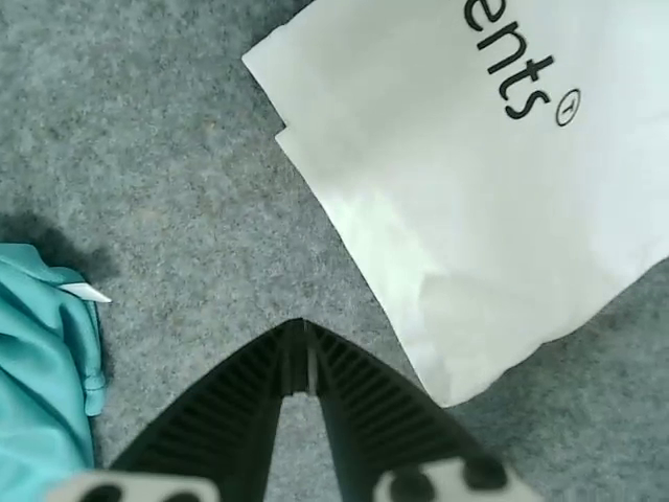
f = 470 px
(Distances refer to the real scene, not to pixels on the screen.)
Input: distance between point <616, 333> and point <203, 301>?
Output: Roughly 175mm.
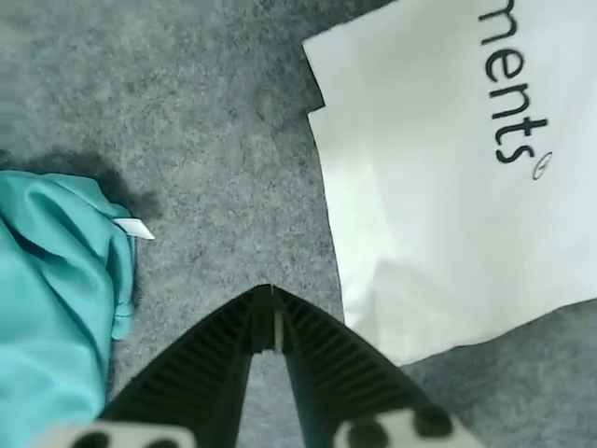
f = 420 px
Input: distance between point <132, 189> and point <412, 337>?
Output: Roughly 150mm.
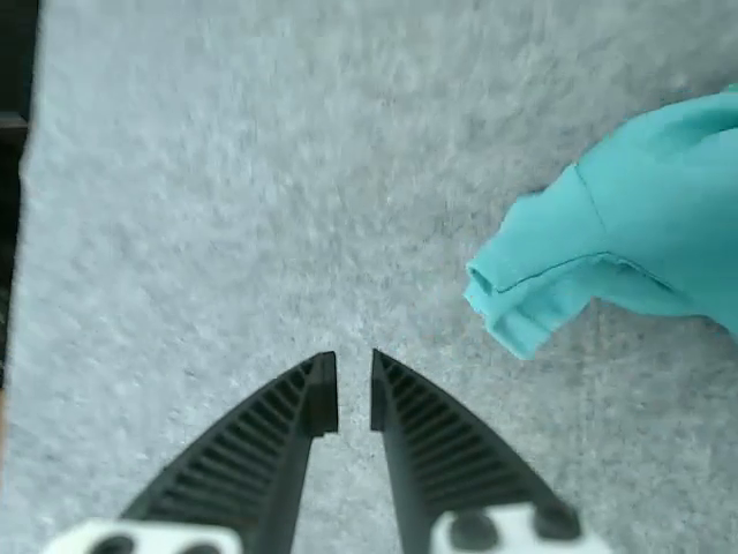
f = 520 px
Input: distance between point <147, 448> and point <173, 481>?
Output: Roughly 262mm.
